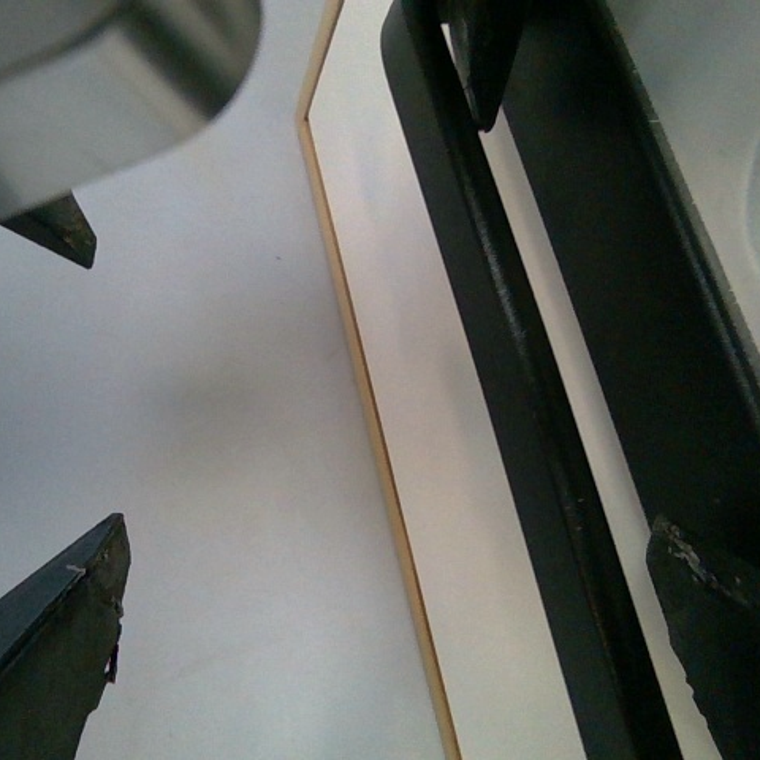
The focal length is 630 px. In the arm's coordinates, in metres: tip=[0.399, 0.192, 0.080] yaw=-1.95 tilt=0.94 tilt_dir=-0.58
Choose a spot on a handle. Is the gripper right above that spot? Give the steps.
Handle: at (513, 396)
Where the gripper would land: (233, 591)
Offset right in the picture ≈ 0.015 m
Offset up in the picture ≈ 0.018 m
Picture right, in the arm's axes = (cos(yaw), sin(yaw)) = (cos(-1.95), sin(-1.95)) = (-0.370, -0.929)
Picture up, in the arm's axes = (-sin(yaw), cos(yaw)) = (0.929, -0.370)
Move = offset right × picture right + offset up × picture up = 0.015 × (-0.370, -0.929) + 0.018 × (0.929, -0.370) = (0.011, -0.021) m
New position = tip + move = (0.399, 0.192) + (0.011, -0.021) = (0.410, 0.171) m
Length of the move = √(0.011² + (-0.021)²) = 0.024 m
Lined up (within 0.02 m)? 0.024 ≥ 0.02, so no
